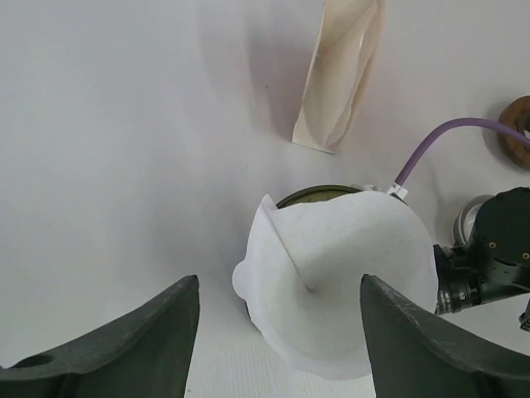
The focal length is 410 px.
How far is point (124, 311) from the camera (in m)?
0.405
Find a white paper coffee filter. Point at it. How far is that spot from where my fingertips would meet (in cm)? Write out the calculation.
Where the fingertips would meet: at (278, 284), depth ≈ 14.9 cm
White paper coffee filter: at (311, 252), depth ≈ 25.4 cm
Forward = object depth − fingertip depth = 25.4 − 14.9 = 10.5 cm
Right of the fingertips ≈ 1.9 cm
Down from the fingertips ≈ -0.7 cm
Straight-line distance = √(forward² + right² + down²) = √(10.5² + 1.9² + (-0.7)²) = 10.7 cm
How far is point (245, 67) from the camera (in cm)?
48.2
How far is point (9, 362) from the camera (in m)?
0.382
